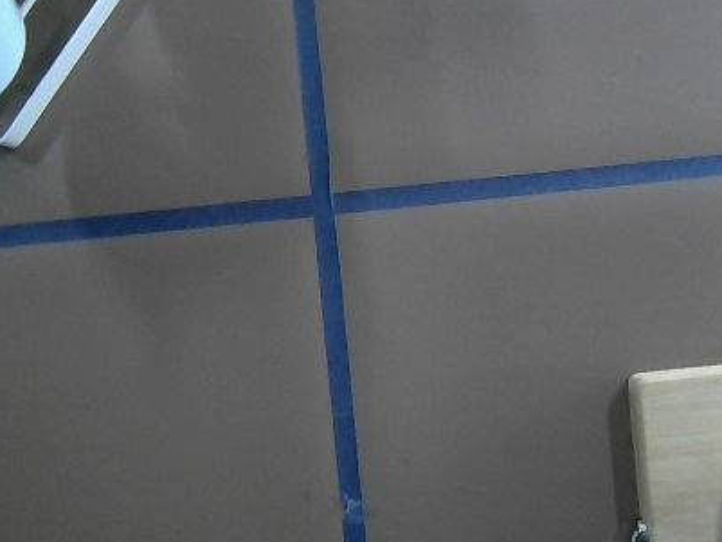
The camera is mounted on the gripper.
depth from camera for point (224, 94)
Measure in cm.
It's 38.0 cm away.
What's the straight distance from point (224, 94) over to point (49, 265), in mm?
It comes to 107 mm.
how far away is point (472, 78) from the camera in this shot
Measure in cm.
I'd estimate 37.4 cm.
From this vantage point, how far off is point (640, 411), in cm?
35.2 cm from the camera.
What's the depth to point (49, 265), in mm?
383 mm, roughly.
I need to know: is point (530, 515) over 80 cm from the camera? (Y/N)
N
